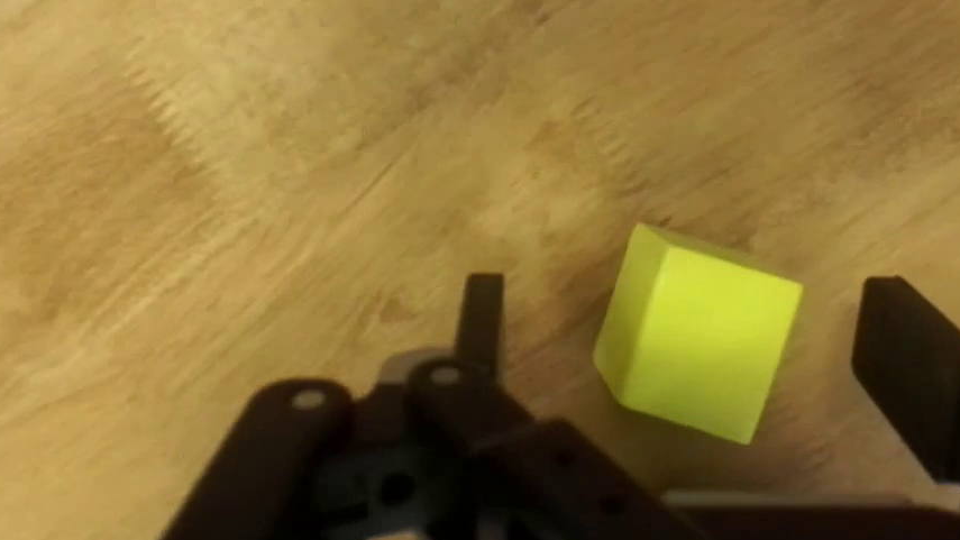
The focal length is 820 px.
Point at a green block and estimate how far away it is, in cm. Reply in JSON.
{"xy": [702, 309], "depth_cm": 16.0}
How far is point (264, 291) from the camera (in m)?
0.198
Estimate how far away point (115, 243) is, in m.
0.200
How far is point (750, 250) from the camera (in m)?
0.186
